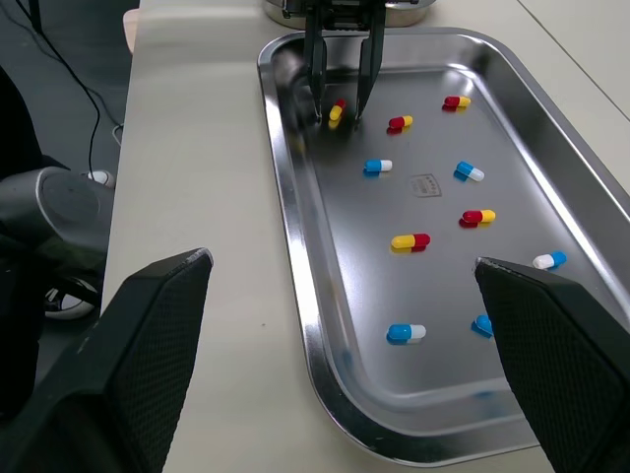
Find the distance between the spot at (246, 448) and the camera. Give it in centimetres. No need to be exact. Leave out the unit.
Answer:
17
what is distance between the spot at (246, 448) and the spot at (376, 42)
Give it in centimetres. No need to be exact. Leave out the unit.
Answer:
25
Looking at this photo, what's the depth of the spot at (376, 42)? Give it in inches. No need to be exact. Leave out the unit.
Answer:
10
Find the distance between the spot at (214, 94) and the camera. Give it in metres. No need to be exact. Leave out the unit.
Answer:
0.29
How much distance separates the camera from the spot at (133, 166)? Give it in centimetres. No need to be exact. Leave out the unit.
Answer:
25
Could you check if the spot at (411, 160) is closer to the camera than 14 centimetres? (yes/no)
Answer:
No
